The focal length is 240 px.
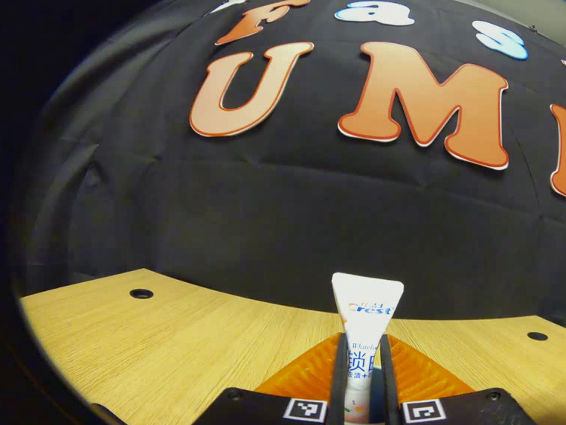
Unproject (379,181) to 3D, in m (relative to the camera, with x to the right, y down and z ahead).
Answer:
(0.183, -0.072, 0.429)

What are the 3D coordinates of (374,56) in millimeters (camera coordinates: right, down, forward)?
(174, -438, 432)

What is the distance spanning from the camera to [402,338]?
0.338 m

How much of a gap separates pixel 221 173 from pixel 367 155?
12.77 inches

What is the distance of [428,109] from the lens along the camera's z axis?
39.2 centimetres

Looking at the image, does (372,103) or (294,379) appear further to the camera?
(372,103)

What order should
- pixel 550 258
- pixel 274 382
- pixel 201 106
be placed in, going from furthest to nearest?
pixel 201 106 > pixel 550 258 > pixel 274 382

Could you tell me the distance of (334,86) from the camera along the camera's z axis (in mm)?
459

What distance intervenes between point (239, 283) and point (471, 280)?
1.740 feet

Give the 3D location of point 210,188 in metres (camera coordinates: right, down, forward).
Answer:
(-0.176, -0.065, 0.548)

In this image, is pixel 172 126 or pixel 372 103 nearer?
pixel 372 103

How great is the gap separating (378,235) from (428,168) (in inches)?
7.28

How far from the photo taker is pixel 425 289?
16.01 inches

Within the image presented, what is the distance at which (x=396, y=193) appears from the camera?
1.376 ft

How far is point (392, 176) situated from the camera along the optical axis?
42.1cm

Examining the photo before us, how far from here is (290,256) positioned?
1.600 feet

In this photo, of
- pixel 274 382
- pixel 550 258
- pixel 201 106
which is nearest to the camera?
pixel 274 382

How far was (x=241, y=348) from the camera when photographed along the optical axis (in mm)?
307

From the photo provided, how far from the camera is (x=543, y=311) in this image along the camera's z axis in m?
0.285

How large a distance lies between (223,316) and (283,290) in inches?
5.92

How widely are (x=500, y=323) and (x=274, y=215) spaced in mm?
616

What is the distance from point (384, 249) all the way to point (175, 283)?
20.70 inches

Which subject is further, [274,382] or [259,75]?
[259,75]
